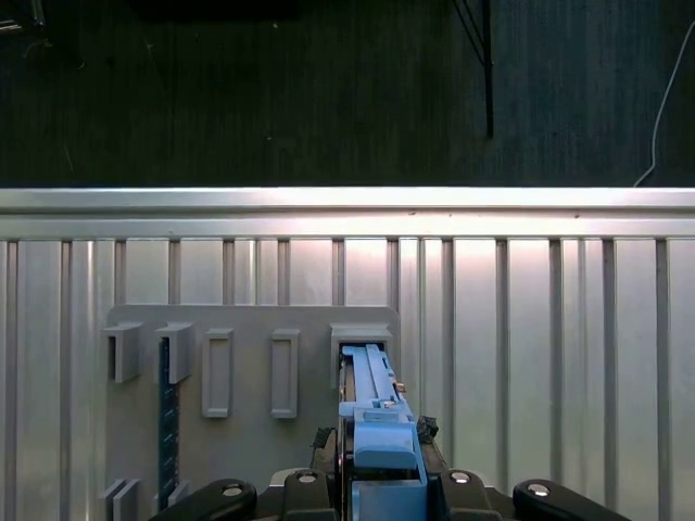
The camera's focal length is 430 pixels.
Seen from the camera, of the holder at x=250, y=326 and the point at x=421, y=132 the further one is the point at x=421, y=132.
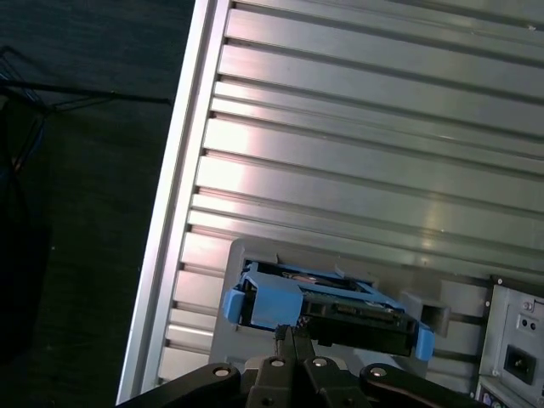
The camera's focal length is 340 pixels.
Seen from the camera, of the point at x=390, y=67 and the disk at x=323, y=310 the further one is the point at x=390, y=67.
